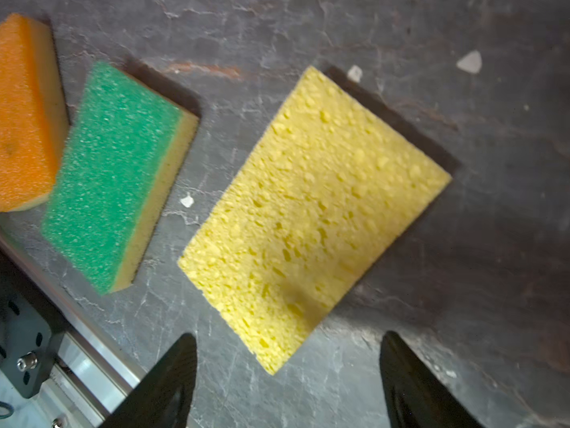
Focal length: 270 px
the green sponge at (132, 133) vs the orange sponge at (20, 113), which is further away orange sponge
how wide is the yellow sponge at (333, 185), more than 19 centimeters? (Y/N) N.
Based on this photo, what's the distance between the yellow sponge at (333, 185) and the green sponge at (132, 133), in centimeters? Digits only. 11.6
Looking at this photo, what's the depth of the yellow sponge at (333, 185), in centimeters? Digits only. 12.3
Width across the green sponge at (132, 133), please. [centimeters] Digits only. 7.2
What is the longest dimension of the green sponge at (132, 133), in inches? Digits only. 4.5
